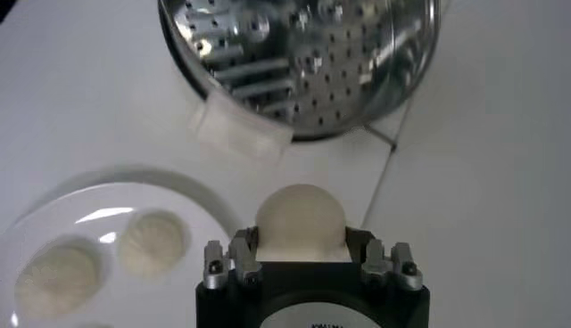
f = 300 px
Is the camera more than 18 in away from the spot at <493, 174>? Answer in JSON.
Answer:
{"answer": true}
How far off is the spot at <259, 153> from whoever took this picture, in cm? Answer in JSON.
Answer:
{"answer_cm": 27.8}
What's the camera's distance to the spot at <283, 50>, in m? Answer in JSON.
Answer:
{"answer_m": 0.338}
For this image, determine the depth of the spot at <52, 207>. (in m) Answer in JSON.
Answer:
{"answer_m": 0.357}
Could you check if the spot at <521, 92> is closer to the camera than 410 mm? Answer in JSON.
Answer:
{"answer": false}
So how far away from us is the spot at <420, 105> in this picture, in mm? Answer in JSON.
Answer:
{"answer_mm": 587}
